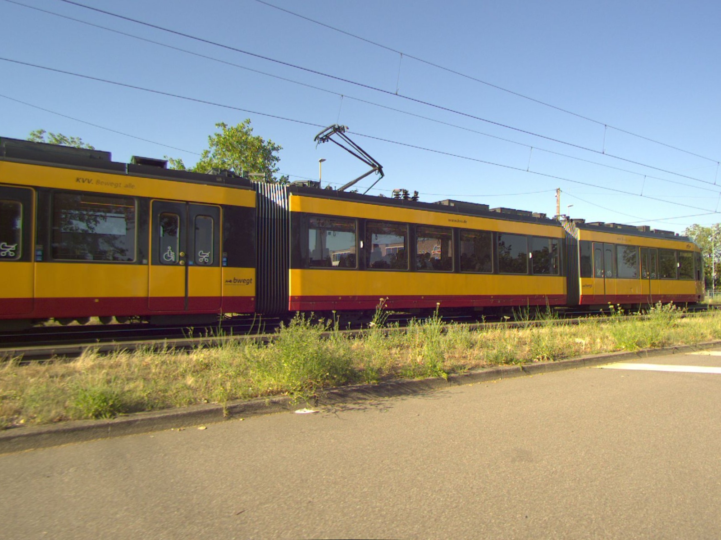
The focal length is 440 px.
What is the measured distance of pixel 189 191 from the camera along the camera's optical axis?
984 cm

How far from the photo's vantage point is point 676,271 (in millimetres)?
22104

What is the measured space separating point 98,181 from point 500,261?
40.1 ft

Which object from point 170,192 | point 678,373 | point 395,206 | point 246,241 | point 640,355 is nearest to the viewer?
point 678,373

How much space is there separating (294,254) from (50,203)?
5.22 meters

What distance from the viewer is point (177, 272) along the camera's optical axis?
965 centimetres

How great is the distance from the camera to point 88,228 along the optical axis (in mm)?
8807

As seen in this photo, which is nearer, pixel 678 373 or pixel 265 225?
pixel 678 373

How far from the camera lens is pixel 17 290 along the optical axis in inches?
321

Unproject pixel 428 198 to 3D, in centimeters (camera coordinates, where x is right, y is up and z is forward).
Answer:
(214, 217, 1412)

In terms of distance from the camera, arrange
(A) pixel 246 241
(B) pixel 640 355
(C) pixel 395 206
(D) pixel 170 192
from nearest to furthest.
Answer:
1. (B) pixel 640 355
2. (D) pixel 170 192
3. (A) pixel 246 241
4. (C) pixel 395 206

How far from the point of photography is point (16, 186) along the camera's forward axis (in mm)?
8198

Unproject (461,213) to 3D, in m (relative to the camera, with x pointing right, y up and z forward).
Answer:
(3.22, 1.73, 14.28)

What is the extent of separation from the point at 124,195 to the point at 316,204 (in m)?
4.45

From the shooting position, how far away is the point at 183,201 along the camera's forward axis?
386 inches

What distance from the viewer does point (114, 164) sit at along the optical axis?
922cm

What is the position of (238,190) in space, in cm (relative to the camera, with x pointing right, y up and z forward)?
(-289, 180, 1044)

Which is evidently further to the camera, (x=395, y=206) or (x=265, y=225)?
(x=395, y=206)

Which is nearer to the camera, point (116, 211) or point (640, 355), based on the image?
point (640, 355)

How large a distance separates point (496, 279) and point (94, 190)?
11827 millimetres

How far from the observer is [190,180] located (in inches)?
389

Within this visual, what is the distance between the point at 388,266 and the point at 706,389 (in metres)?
7.96

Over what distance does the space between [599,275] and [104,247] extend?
17.5 meters
